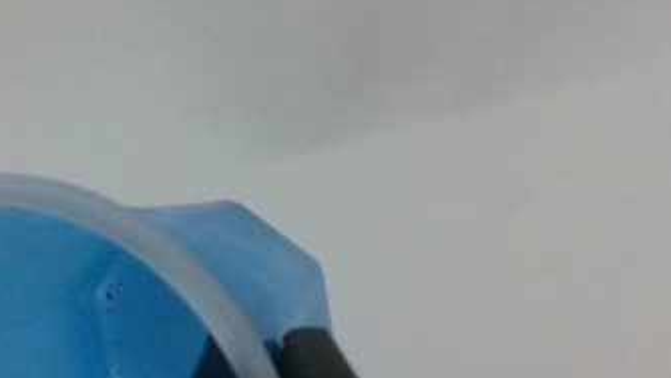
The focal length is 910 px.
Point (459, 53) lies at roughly twenty-four centimetres from the camera.
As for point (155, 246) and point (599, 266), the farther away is point (599, 266).
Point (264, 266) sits twenty-four centimetres from the camera.
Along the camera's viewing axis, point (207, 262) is twenty-four centimetres out.
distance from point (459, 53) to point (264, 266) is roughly seven centimetres
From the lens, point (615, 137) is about twenty-three centimetres away.
